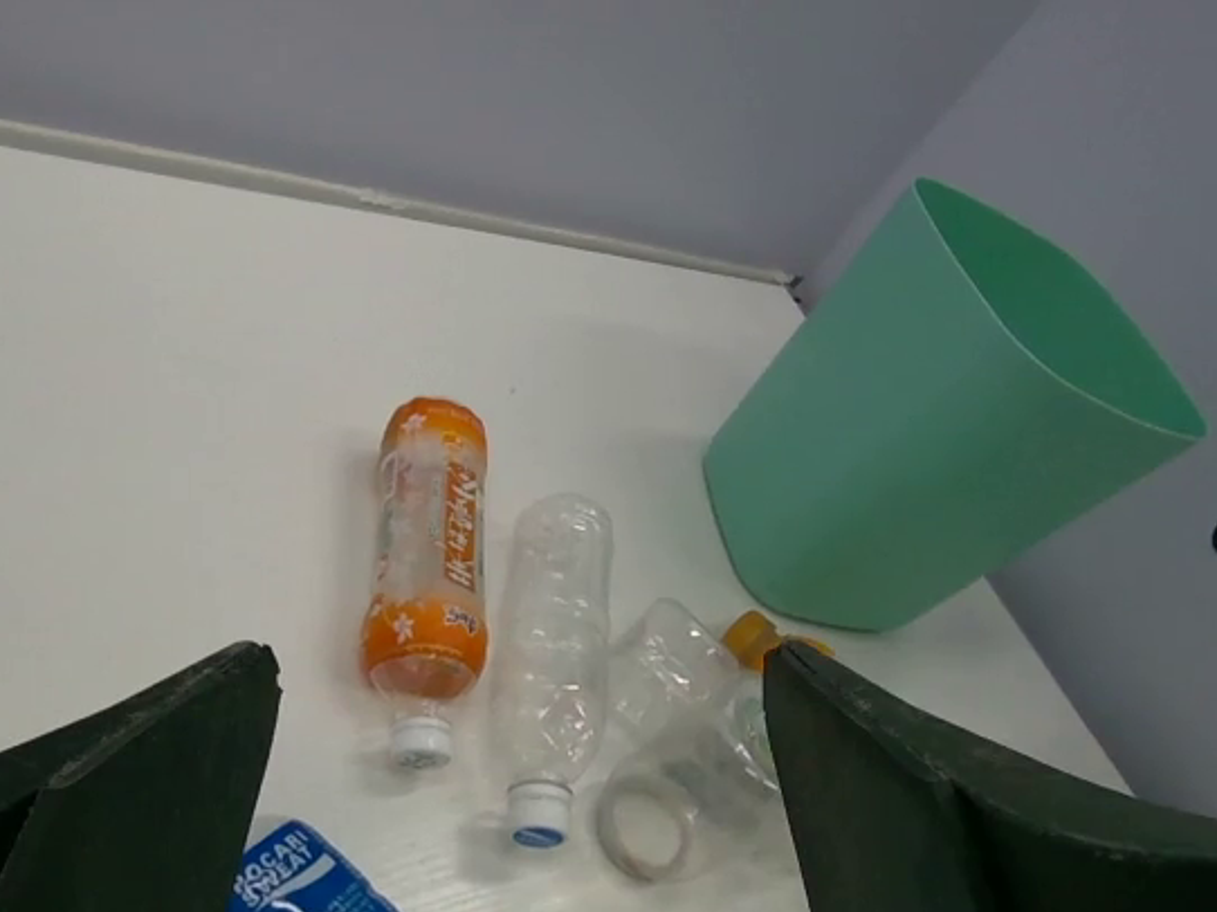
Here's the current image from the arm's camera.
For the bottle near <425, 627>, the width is 55 millimetres.
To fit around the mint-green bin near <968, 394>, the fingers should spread 221 millimetres.
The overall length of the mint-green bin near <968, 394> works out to 325 millimetres.
